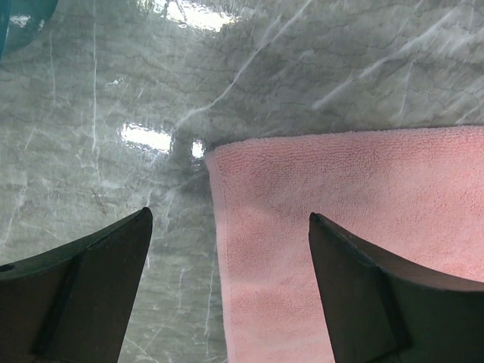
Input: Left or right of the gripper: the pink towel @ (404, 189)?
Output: right
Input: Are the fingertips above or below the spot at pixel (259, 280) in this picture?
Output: above
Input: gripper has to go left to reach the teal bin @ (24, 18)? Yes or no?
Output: yes
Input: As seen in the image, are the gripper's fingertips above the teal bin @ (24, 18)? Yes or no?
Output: no
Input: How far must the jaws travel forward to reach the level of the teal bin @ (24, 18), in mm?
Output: 70 mm
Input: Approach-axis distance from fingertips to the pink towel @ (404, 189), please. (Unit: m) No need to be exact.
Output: 0.03 m
